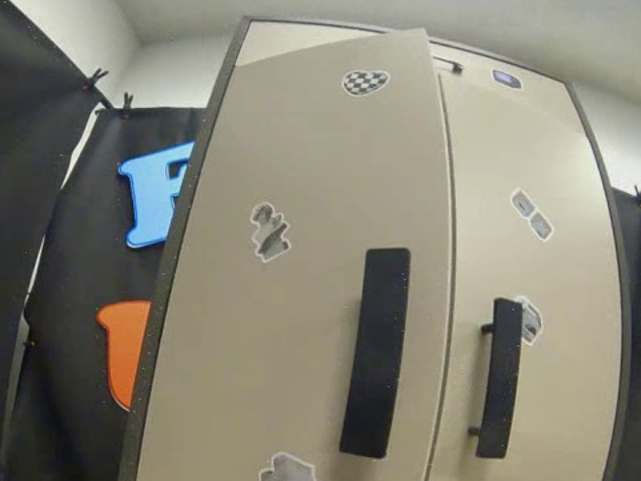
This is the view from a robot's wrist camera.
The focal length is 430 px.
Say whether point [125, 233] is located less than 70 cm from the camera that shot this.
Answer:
No
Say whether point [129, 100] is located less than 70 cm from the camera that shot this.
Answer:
No
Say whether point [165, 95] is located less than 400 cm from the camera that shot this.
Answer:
Yes
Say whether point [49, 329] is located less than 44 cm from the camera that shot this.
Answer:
No
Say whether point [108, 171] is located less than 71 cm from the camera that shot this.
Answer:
No
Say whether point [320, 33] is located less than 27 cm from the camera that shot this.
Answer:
No
